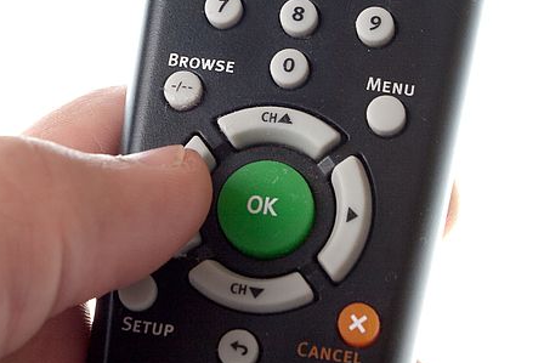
A string stretched from the green ok button at (x=266, y=209) to the black remote control at (x=305, y=74) would measure 1 in.
